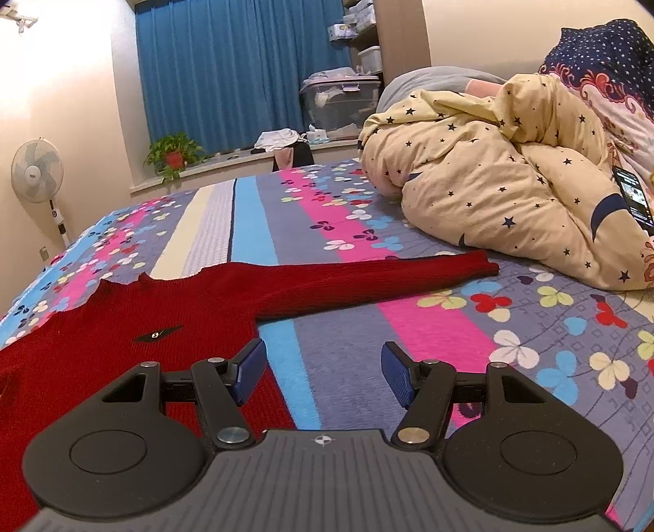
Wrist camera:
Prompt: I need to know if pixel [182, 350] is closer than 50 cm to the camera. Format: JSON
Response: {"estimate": true}

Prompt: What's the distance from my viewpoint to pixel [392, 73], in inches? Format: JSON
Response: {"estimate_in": 71}

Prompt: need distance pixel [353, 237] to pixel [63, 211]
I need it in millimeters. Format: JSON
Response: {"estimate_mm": 2168}

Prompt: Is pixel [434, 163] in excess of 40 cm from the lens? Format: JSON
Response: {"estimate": true}

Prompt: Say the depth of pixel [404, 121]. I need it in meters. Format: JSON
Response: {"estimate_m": 0.65}

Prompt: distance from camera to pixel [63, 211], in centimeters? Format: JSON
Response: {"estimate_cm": 158}

